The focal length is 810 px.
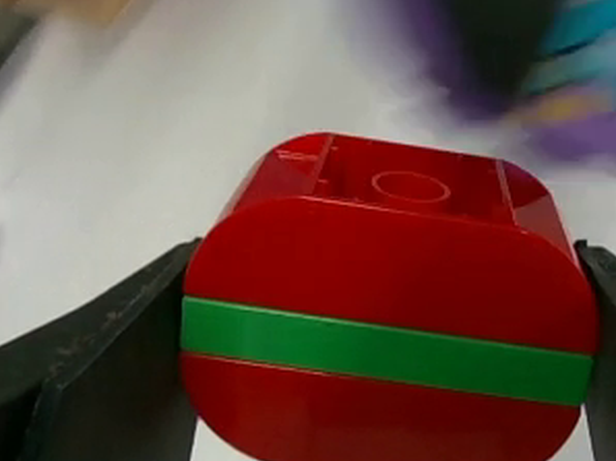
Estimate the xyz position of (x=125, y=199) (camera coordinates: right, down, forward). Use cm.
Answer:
(-6.8, -1.3, 32.3)

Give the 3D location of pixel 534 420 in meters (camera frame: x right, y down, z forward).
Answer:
(0.035, 0.029, 0.124)

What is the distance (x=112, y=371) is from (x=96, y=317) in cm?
1.1

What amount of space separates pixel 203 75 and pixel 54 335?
0.715ft

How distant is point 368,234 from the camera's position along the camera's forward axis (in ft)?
0.382

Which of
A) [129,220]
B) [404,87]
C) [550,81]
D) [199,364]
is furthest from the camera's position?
[129,220]

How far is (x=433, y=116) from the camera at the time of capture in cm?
29.1

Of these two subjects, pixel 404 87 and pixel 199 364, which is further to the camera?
pixel 404 87

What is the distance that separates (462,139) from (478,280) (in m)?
0.180

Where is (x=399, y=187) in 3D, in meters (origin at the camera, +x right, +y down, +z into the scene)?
(0.015, -0.007, 0.130)

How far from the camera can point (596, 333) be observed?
119 millimetres

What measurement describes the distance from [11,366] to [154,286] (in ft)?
0.103

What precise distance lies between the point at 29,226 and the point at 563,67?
269 mm

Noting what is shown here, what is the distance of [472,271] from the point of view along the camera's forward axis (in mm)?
116

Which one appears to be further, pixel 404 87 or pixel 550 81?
pixel 404 87

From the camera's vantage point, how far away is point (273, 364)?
0.415 ft

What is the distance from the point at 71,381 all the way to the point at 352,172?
0.195 feet

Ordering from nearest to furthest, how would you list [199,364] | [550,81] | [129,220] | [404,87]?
[550,81] → [199,364] → [404,87] → [129,220]

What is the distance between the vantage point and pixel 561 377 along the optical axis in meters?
0.121

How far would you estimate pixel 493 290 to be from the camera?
0.117m

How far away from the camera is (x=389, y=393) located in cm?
12.6

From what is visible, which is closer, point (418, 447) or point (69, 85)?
point (418, 447)

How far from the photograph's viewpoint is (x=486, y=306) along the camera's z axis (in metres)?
0.118
